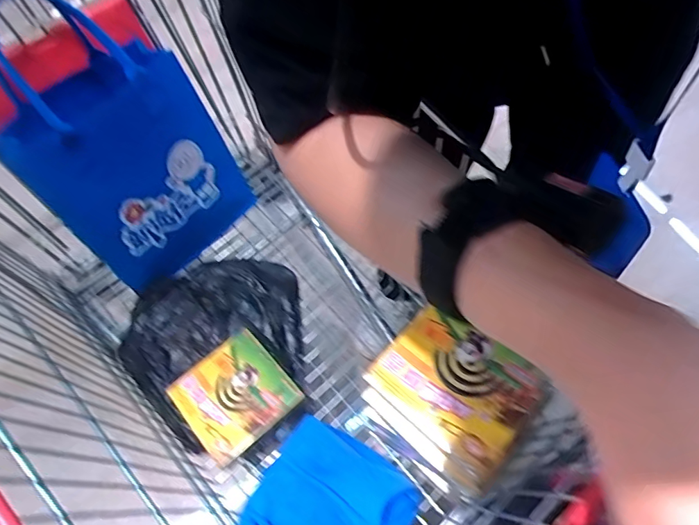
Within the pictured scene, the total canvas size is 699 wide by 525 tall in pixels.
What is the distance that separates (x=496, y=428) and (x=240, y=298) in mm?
464

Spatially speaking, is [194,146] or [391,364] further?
[194,146]

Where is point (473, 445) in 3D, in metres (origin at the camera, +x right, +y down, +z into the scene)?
(0.112, 0.165, 0.425)

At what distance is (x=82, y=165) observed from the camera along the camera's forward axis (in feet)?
2.21

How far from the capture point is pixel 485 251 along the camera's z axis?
0.21m

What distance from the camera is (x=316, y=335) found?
734 mm

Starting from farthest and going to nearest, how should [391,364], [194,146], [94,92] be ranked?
[194,146], [94,92], [391,364]

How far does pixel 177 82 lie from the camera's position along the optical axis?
685mm

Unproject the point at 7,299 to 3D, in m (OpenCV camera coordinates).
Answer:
(-0.383, 0.042, 0.563)

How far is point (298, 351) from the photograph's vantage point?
28.16 inches

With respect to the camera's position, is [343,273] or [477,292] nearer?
[477,292]

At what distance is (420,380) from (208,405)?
33.5 cm

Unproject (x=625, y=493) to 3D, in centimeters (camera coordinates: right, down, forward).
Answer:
(9.0, 7.5, 15.1)

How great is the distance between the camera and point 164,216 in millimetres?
739

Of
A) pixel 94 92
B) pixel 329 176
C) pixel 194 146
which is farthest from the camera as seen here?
pixel 194 146

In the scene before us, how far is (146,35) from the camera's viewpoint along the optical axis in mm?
699

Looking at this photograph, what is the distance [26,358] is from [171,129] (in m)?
0.36

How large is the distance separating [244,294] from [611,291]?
0.65 metres

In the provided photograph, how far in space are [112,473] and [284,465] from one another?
0.791 feet

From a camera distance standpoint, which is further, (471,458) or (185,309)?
(185,309)

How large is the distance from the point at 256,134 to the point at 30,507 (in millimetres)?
724

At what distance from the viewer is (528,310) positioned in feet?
0.61

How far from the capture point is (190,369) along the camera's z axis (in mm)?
696
